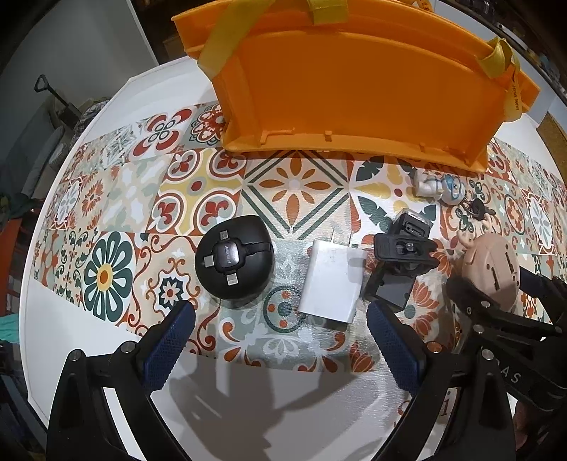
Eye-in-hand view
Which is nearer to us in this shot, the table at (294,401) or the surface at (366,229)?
The table at (294,401)
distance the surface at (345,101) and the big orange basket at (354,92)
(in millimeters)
11 mm
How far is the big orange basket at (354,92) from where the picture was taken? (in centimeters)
12.5 cm
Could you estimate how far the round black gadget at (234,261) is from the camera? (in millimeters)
131 mm
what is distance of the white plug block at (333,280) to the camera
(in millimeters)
124 mm
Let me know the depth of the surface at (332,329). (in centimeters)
13.5 cm
